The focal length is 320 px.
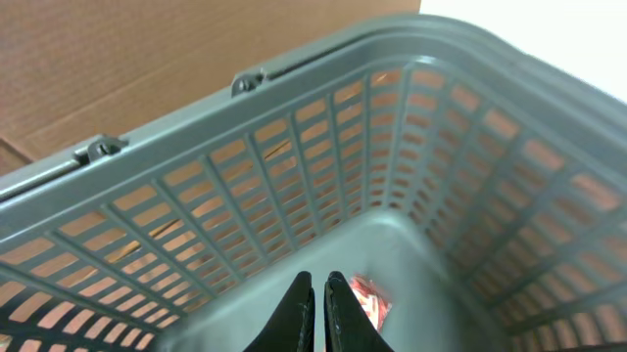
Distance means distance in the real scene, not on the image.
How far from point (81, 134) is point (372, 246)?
1.125 ft

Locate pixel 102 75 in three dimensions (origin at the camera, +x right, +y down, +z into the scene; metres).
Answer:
(-0.200, -0.095, 0.296)

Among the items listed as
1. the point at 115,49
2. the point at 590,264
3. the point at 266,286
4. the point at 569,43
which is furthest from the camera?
the point at 569,43

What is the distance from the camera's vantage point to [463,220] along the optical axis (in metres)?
0.309

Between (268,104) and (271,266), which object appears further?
(271,266)

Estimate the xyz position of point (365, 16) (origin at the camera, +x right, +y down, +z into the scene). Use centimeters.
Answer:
(7.8, -24.8, 48.9)

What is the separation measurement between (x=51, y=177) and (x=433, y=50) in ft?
0.895

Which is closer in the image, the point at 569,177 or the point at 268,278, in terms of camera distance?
the point at 569,177

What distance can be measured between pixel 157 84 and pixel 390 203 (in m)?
0.301

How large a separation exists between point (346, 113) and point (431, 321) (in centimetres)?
24.3

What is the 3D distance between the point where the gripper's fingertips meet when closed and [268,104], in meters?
0.160

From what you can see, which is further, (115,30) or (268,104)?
(115,30)

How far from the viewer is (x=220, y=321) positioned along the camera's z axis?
1.213 feet

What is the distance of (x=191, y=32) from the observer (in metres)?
0.327

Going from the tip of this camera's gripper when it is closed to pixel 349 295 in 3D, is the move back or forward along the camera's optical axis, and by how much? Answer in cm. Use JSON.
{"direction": "back", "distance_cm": 1.8}

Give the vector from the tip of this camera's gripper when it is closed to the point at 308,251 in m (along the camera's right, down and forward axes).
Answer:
(-0.009, 0.061, 0.308)

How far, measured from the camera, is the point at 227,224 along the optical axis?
0.293m

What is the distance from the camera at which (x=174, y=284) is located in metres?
0.314

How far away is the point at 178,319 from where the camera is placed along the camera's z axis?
361 mm

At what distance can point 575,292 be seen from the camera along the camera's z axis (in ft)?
0.760

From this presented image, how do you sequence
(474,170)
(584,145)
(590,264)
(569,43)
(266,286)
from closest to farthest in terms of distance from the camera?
1. (584,145)
2. (590,264)
3. (474,170)
4. (266,286)
5. (569,43)

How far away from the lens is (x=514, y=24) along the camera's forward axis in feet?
1.548

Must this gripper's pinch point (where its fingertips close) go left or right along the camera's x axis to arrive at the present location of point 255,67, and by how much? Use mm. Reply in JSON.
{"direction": "left", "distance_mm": 40}

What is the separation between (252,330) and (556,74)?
14.41 inches

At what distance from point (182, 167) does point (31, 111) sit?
171 millimetres

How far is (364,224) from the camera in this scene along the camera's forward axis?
0.417 metres

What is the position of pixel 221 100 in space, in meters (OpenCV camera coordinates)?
(-0.062, -0.051, 0.211)
